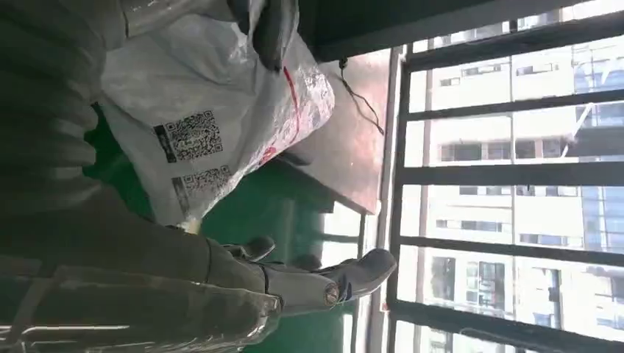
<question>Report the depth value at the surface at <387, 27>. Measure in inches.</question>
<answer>13.5 in</answer>
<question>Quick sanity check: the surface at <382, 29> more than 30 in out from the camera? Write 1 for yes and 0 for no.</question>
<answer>0</answer>
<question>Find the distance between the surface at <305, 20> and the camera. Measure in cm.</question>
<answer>36.5 cm</answer>
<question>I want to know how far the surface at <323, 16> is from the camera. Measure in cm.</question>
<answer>37.8 cm</answer>
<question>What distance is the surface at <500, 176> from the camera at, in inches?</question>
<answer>62.3 in</answer>
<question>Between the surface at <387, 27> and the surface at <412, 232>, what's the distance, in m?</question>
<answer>1.581 m</answer>
